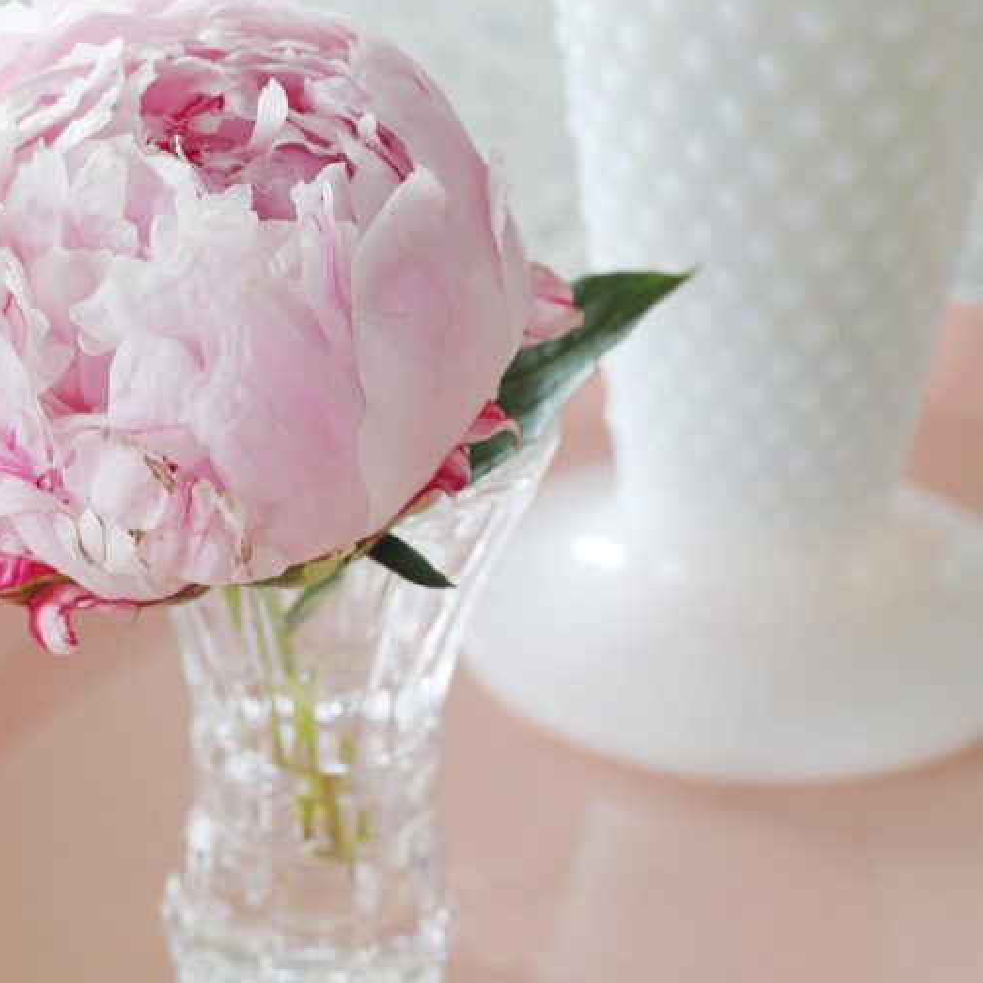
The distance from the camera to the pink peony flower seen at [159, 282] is 0.486 meters.
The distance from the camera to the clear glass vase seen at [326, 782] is 0.581 meters.
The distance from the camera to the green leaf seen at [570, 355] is 0.566 meters.
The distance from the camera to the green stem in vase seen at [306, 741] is 0.578 meters.
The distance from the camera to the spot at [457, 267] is 0.497 meters.
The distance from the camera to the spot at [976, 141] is 0.627 meters.
